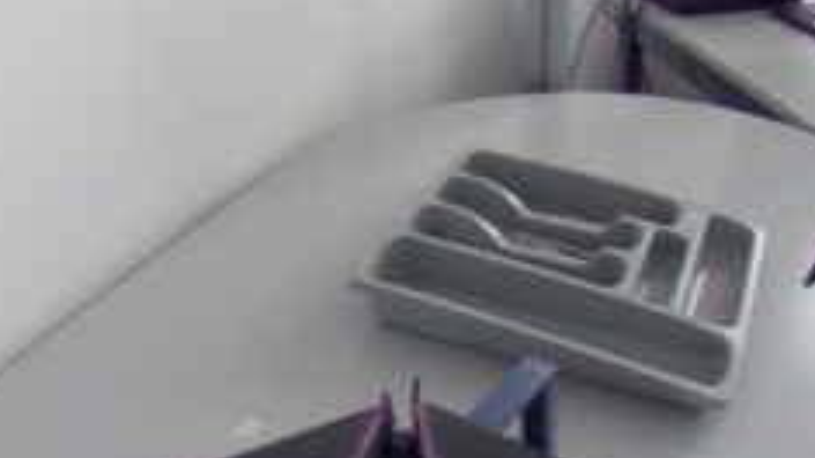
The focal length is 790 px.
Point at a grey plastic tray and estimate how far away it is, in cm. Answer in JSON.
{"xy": [553, 261], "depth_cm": 79.0}
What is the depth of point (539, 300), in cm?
73.7
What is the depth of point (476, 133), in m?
1.091
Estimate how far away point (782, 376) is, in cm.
65.9
